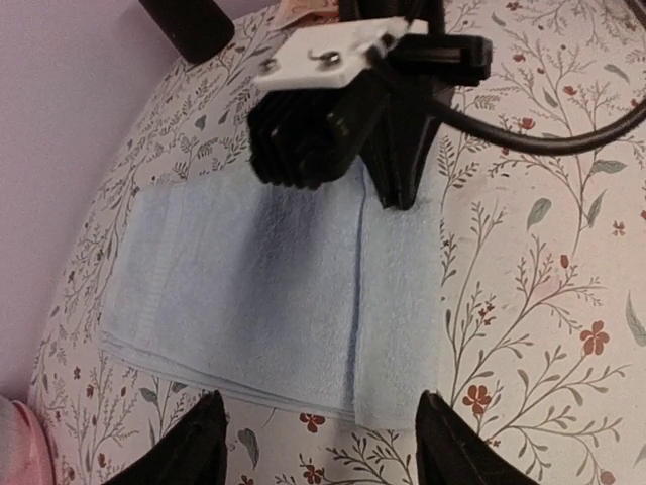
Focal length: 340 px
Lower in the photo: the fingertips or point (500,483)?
Point (500,483).
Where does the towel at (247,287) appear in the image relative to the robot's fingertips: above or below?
Above.
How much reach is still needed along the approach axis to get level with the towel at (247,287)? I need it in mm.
Approximately 143 millimetres.
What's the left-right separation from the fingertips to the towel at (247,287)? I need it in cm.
Left by 5.3 centimetres.
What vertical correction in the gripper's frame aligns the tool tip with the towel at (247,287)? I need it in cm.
Down by 5.1 centimetres.
